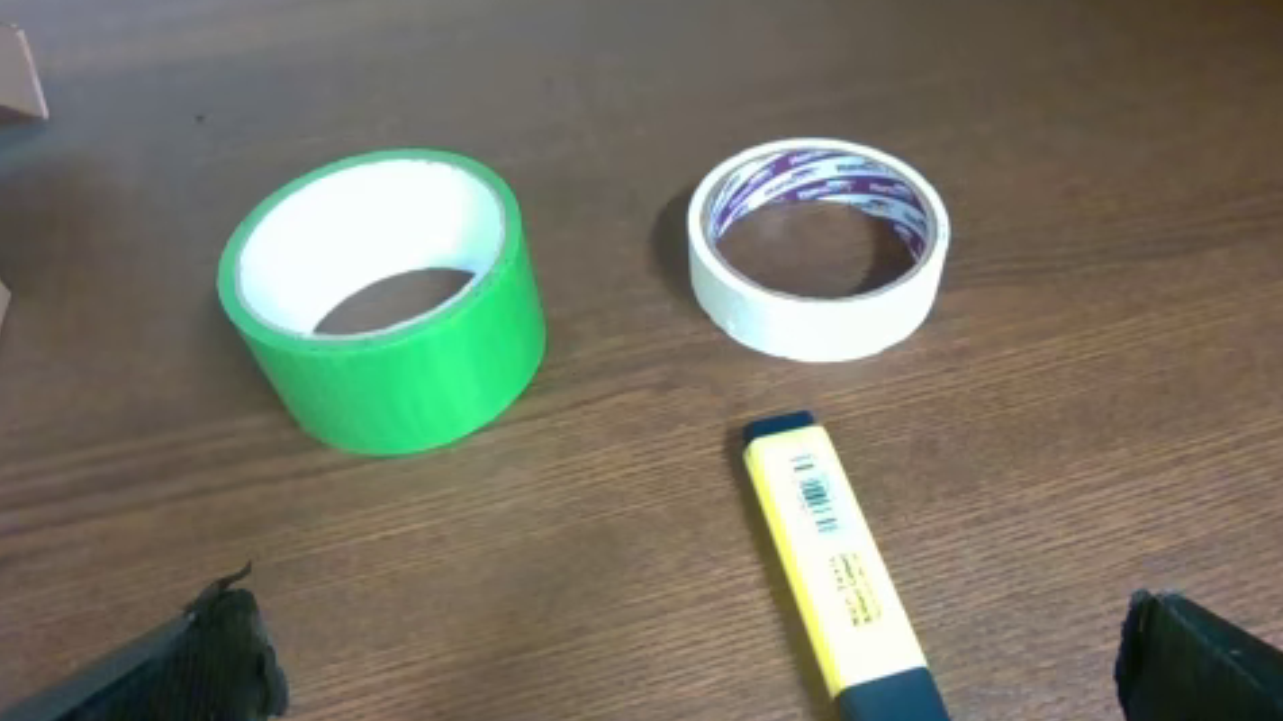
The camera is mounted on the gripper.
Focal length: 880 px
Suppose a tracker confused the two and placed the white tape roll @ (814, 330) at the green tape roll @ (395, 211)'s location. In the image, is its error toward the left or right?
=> left
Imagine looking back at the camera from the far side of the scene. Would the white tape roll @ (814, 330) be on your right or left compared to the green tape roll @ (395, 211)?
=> left
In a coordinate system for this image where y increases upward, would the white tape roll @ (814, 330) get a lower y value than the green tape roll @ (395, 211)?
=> yes
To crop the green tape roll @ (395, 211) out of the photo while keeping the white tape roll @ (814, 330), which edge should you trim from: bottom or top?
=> top
